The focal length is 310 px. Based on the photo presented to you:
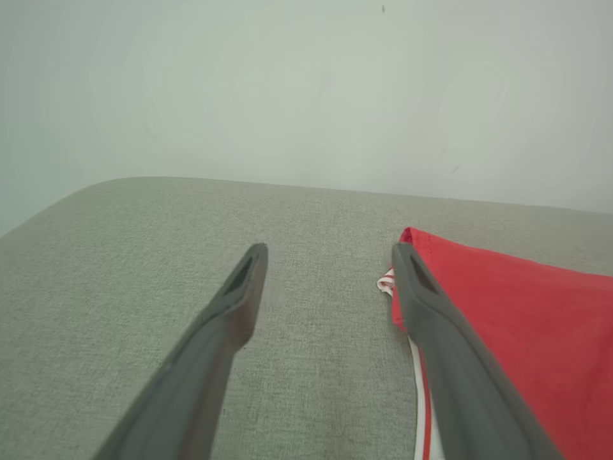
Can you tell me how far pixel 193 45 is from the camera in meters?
0.536

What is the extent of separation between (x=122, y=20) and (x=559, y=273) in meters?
0.695

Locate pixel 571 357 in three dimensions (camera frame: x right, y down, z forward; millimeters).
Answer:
(160, 77, 169)

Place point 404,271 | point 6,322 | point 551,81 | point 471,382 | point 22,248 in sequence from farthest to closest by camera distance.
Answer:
point 551,81 > point 22,248 > point 6,322 > point 404,271 > point 471,382

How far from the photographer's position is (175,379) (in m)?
0.062

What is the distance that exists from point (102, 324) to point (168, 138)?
47.1 centimetres

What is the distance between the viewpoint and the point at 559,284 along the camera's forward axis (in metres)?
0.219

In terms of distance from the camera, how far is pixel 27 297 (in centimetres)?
24.8

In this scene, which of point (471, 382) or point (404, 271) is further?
point (404, 271)

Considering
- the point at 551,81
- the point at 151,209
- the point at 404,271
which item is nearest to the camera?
the point at 404,271

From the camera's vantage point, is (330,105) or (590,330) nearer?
(590,330)

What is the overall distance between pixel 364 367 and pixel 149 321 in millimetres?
156

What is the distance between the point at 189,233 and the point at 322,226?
139 mm

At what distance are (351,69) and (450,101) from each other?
186mm

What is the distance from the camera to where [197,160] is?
2.055 feet

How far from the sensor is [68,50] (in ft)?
1.798

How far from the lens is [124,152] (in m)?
0.628

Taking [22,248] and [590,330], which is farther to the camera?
[22,248]

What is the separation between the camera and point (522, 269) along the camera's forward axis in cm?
23.0

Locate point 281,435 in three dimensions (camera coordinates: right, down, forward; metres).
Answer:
(-0.014, 0.113, 0.164)

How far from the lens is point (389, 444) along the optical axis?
0.523 ft

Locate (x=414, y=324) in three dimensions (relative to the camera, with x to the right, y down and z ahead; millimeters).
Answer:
(30, 26, 83)

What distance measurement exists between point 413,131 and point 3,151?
81.6 cm
